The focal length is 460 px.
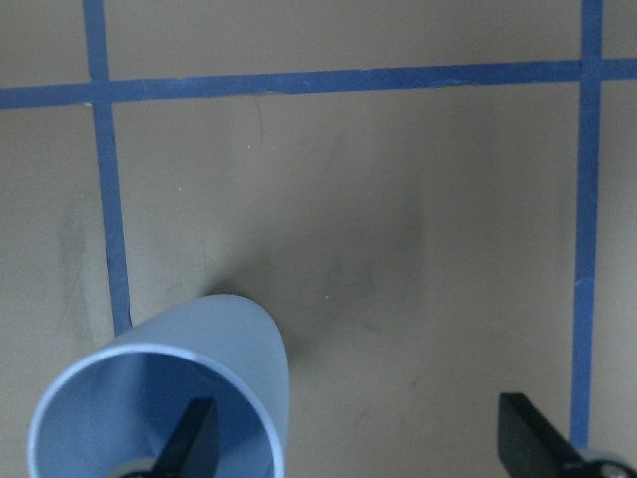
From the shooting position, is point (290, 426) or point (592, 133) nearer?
point (592, 133)

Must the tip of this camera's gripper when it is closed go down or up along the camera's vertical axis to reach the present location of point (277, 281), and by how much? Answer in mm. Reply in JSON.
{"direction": "up", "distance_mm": 37}

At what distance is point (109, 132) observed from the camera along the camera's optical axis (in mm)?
226

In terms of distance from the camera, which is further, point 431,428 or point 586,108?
point 431,428

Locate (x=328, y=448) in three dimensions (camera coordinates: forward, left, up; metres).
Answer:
(0.247, -0.002, -0.114)

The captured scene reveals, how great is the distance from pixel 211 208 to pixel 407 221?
0.098 m

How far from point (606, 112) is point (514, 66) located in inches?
1.96

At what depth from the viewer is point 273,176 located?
22.7 cm

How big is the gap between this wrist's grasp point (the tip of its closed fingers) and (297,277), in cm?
8.7

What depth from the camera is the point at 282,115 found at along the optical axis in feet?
0.730

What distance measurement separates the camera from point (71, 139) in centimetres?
22.7

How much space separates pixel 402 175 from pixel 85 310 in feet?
0.583

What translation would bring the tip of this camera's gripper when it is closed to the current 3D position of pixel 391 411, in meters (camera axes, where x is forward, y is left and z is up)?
(0.083, -0.025, -0.033)

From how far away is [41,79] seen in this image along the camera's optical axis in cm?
22.3

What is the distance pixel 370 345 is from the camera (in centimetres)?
23.8

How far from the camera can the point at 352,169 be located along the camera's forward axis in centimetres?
22.5

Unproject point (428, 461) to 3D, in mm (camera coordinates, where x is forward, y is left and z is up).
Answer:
(246, -56, -121)

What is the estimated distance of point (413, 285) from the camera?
0.233 m

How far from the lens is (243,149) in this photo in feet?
0.740

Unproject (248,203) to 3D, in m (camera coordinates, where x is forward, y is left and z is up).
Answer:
(0.229, 0.038, 0.016)

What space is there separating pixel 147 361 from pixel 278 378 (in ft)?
0.244

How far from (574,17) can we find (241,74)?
158 millimetres

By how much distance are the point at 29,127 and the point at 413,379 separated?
0.761 ft

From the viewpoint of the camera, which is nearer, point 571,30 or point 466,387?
point 571,30

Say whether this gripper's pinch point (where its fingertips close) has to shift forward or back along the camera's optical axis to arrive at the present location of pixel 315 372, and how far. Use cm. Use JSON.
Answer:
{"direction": "forward", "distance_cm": 8.1}
